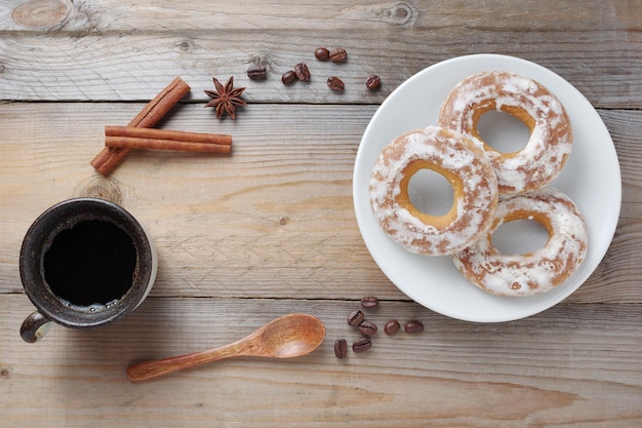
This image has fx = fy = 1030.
The camera sees the dark ceramic mug at a depth of sixty-three centimetres.
Looking through the camera, the glazed donut at <523, 109> is about sixty-three centimetres away.
The white ceramic plate lies at roughly sixty-five centimetres from the camera.
Pixel <96, 235> sits sixty-three centimetres from the camera.
The distance between the lens and the cinnamon stick at <167, 134> is sixty-seven centimetres.
The distance separating the wooden spoon at <252, 345> and the cinnamon stick at <167, 134> is roughly fifteen centimetres.
